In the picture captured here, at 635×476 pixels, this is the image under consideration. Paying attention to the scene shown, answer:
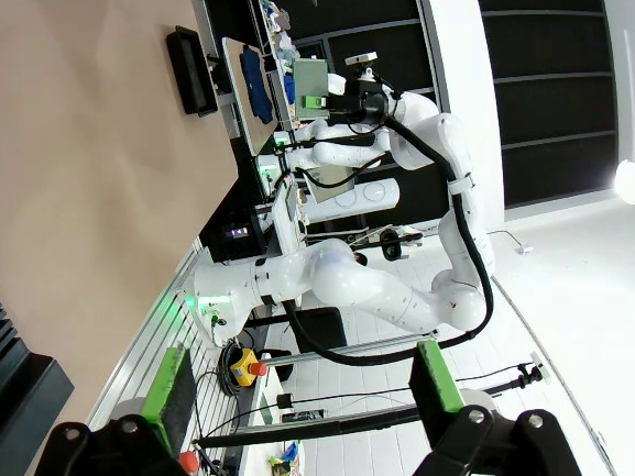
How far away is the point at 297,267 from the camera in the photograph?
914 mm

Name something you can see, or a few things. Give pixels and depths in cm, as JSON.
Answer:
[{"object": "PCB", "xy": [311, 81], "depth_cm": 72.0}]

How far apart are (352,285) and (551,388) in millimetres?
2539

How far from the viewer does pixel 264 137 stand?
7.107 feet

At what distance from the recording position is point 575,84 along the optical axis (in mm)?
4360

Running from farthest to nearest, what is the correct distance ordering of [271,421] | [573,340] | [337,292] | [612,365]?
[573,340] > [612,365] > [271,421] > [337,292]

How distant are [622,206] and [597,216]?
1.915ft

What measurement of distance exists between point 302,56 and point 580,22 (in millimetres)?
3870

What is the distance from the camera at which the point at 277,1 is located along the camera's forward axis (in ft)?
13.351

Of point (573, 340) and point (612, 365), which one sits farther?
point (573, 340)

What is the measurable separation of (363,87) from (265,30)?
10.685ft

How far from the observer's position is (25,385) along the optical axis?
0.195m

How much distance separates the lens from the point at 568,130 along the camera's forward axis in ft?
15.173

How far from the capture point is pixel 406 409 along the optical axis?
663 millimetres

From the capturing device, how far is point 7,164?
0.253 meters

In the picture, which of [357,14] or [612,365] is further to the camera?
[357,14]

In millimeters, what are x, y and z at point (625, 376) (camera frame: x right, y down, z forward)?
(2352, 1040, 2246)

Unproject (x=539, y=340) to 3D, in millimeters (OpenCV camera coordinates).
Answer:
(1889, 859, 2944)
